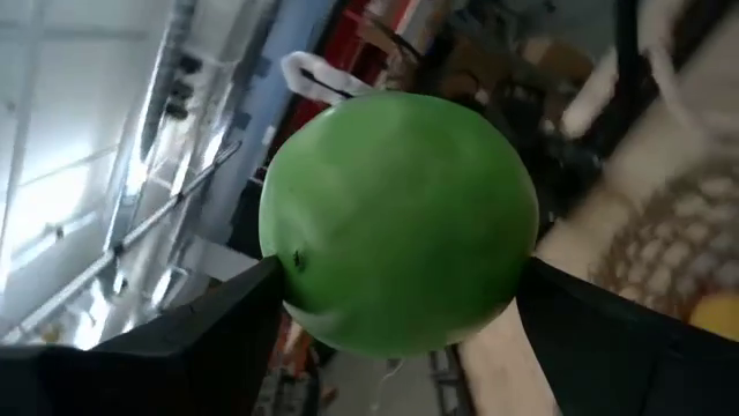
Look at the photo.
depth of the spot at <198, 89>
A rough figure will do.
472 cm
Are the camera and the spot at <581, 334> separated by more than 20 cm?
no
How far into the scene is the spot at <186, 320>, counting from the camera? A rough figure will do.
7 cm
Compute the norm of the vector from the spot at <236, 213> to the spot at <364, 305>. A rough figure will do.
575 cm
